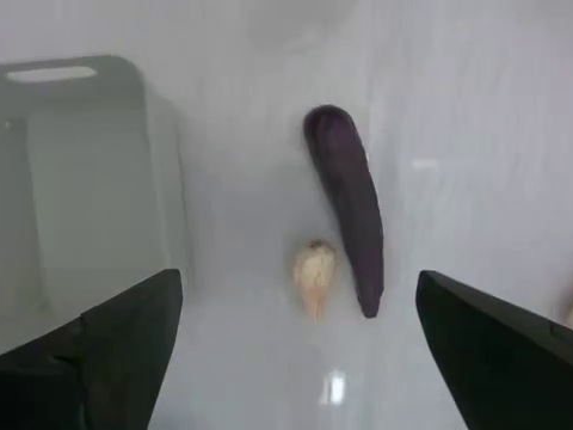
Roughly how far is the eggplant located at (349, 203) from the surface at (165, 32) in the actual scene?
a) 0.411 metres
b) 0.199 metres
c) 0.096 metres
b)
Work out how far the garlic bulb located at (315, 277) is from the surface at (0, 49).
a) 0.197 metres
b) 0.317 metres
b)
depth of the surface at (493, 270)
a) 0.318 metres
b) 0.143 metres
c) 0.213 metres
a)
